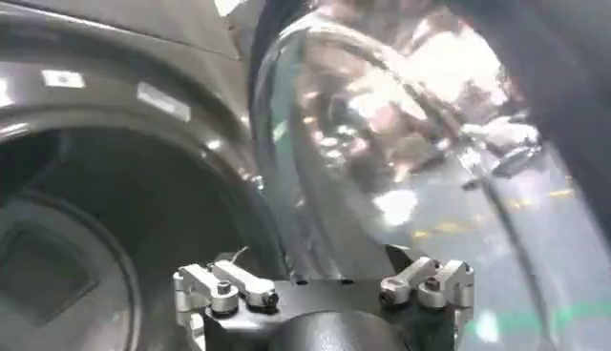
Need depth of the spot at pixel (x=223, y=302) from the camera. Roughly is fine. 0.13 m
